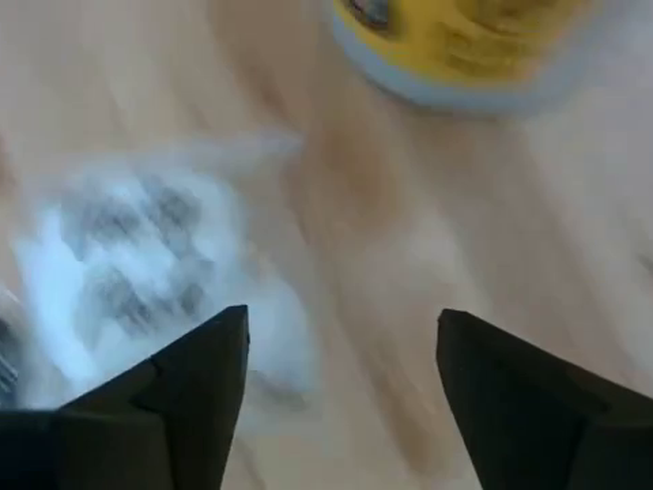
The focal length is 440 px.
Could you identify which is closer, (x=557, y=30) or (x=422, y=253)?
(x=557, y=30)

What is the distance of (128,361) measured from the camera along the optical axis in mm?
114

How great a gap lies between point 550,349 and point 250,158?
116mm

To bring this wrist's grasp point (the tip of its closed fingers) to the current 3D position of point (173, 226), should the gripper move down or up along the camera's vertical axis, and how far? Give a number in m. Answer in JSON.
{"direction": "up", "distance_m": 0.024}

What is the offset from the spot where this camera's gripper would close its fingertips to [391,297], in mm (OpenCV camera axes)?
(17, -2, 36)

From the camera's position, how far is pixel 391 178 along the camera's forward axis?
15.2 cm

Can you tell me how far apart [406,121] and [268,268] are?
2.74 inches

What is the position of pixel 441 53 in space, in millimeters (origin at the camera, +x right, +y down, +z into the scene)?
(33, -56, 131)

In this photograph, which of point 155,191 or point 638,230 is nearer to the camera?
point 155,191

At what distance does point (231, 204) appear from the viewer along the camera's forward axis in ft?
0.427

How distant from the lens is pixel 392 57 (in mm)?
142

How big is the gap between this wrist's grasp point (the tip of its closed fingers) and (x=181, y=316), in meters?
0.044

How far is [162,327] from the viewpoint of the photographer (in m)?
0.116

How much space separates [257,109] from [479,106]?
0.254 feet

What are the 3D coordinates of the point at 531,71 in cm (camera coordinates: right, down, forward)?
(6.3, -5.4, 14.0)

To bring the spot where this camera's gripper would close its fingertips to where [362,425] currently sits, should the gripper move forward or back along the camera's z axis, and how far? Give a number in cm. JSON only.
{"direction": "forward", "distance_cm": 2.9}

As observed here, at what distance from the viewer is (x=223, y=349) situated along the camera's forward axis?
3.17 inches

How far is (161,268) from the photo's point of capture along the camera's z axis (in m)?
0.118

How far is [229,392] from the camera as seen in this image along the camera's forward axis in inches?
3.35

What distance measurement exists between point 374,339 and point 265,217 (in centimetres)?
5.4

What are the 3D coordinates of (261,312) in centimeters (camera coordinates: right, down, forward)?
(-1.8, 1.9, 12.2)

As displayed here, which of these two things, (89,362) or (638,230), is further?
(638,230)

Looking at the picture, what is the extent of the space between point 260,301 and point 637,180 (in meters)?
0.132

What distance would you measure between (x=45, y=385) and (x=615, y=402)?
5.80 inches

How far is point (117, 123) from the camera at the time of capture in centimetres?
15.2
